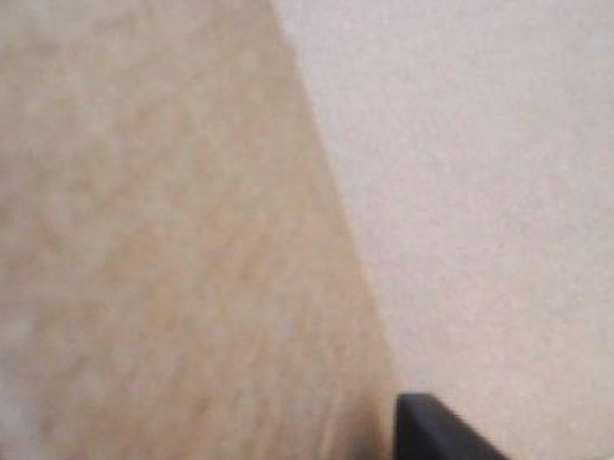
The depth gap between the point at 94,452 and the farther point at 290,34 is 9.0 cm.
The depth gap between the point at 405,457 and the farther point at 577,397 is 8.0 cm.
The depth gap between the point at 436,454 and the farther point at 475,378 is 8.4 cm.
